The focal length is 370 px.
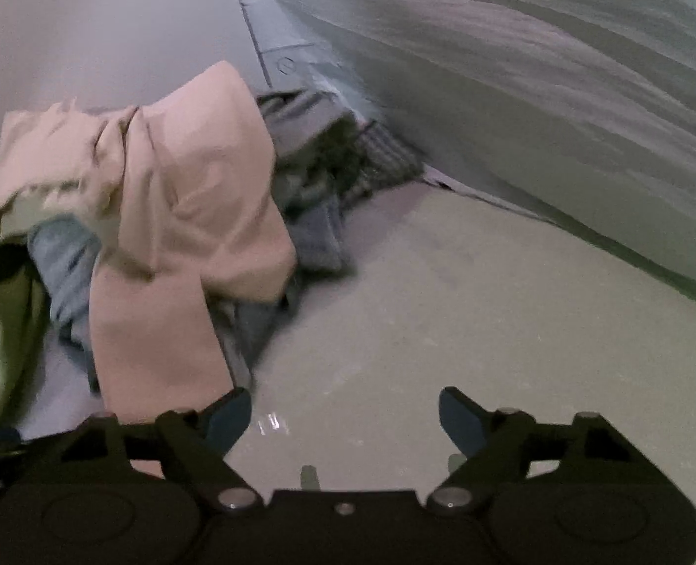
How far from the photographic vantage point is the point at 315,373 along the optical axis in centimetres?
25.2

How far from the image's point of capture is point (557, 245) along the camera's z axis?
1.022ft

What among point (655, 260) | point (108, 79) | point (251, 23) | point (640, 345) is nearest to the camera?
point (640, 345)

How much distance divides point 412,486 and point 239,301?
182 millimetres

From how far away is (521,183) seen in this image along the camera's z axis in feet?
1.08

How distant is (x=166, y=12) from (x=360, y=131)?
31.7cm

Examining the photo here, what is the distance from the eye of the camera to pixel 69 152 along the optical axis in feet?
0.73

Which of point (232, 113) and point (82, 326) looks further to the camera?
point (232, 113)

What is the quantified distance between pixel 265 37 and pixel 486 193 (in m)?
0.38

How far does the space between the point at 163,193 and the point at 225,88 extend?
5.08 inches

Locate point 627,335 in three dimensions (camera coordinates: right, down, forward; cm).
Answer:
(22.1, 3.8, 22.7)

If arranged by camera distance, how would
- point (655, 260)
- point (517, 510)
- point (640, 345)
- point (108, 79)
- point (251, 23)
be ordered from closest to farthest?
point (517, 510) < point (640, 345) < point (655, 260) < point (108, 79) < point (251, 23)

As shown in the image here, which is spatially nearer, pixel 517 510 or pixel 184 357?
pixel 517 510

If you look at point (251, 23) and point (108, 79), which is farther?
point (251, 23)

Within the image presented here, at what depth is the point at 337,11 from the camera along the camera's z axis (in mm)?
322

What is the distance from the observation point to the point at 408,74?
1.084 ft

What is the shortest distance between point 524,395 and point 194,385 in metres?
0.22

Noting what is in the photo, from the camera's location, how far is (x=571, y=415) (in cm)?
19.4

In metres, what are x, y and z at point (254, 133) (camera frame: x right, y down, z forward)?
(-0.080, -0.129, 0.290)

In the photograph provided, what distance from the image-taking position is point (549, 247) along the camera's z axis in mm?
311

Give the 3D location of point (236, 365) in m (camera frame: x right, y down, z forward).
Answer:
(-0.079, 0.058, 0.247)

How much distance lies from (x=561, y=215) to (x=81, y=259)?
0.44m

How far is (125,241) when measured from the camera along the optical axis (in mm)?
238
